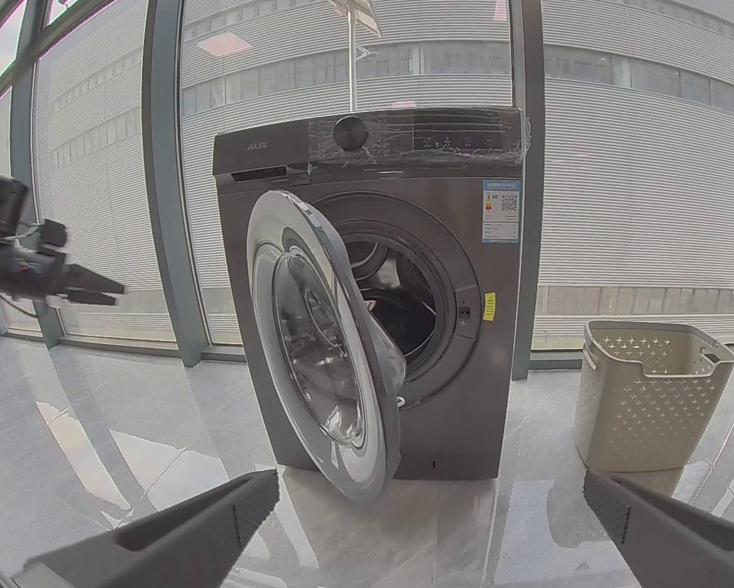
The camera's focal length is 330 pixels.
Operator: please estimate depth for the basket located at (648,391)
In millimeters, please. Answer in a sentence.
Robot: The basket located at (648,391) sits about 543 mm away.
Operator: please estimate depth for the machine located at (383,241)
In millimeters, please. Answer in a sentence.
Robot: The machine located at (383,241) sits about 587 mm away.
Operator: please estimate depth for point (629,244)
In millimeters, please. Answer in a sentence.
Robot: Point (629,244) sits about 966 mm away.
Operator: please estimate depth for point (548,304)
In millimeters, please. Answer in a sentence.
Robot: Point (548,304) sits about 1110 mm away.
